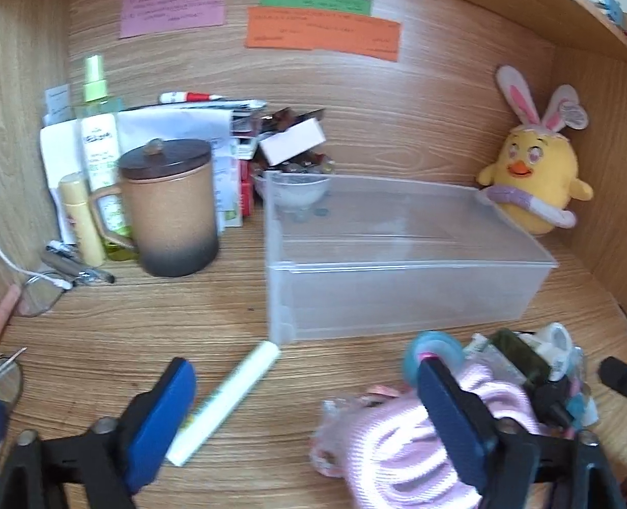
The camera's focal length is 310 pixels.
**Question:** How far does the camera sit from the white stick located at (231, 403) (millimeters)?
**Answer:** It's 172 mm away.

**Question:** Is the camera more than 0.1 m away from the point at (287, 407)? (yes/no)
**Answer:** Yes

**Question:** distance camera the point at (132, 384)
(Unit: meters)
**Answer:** Close to 0.181 m.

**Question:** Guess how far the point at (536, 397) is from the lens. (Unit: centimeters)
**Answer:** I'd say 16.0 cm.

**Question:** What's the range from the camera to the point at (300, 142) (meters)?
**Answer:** That's 0.357 m.

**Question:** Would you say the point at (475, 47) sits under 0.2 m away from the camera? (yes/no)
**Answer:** No

